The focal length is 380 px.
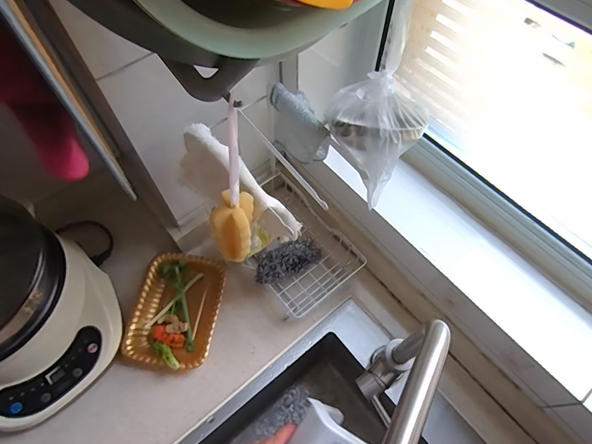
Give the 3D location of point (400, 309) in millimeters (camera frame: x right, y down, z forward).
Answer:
(183, 153, 656)

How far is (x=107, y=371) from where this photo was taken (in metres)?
0.604

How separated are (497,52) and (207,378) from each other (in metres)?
0.800

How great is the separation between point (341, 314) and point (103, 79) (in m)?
0.494

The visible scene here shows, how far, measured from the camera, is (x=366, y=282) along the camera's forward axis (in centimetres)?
67.8

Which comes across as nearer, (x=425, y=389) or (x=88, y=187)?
(x=425, y=389)

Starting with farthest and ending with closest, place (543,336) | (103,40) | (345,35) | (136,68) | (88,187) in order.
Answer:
(88,187) > (345,35) > (543,336) > (136,68) > (103,40)

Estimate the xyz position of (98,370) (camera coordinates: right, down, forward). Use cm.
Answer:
(-30.5, 22.9, 58.0)

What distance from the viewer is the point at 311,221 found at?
69.9 cm

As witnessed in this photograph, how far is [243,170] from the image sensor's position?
424 millimetres

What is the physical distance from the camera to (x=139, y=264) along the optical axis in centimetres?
69.1

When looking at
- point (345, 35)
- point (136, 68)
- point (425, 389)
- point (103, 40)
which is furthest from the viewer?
point (345, 35)

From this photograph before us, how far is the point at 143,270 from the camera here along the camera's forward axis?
2.258ft

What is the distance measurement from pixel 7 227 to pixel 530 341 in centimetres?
80.1

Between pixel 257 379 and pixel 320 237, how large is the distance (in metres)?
0.262

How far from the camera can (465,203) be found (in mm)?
586

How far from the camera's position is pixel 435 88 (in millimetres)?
776

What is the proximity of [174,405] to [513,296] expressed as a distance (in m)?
0.531

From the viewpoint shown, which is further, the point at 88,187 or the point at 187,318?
the point at 88,187

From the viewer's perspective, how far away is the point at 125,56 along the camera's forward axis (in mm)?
399

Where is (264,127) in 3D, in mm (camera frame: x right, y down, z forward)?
(-48, -146, 578)

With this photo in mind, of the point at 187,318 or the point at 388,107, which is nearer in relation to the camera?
the point at 388,107

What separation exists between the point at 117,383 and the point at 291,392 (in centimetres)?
33.5
